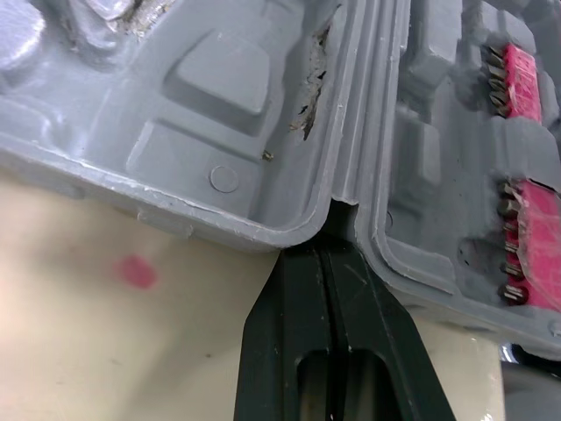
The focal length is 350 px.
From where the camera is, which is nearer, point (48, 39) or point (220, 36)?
point (48, 39)

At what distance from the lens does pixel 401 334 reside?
0.06 metres

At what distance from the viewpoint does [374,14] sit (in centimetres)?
10.7

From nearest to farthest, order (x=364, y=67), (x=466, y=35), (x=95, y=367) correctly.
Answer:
(x=95, y=367), (x=364, y=67), (x=466, y=35)

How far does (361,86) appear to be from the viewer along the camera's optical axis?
0.309 feet

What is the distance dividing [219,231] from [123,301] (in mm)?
31

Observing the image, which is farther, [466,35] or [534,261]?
[466,35]

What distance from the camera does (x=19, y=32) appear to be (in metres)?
0.08

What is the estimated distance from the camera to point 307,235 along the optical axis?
7.7 centimetres

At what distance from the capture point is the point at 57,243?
80mm

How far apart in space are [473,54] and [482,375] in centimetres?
13.1

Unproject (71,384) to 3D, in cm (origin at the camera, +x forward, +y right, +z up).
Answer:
(7.4, -4.5, -3.9)

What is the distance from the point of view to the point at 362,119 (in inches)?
3.60

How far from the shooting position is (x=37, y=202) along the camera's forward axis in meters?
0.08

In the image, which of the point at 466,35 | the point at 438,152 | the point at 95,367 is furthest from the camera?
the point at 466,35

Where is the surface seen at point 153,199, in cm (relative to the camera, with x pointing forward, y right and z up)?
(7.1, -2.6, 0.2)

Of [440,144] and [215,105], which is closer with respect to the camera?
[215,105]

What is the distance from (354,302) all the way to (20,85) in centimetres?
8.9

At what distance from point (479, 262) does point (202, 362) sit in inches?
3.67

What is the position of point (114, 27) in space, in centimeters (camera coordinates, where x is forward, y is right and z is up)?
(9.6, -4.6, 5.0)

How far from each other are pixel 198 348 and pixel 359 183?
2.22 inches

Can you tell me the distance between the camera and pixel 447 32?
0.448ft

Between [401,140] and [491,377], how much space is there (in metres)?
0.09
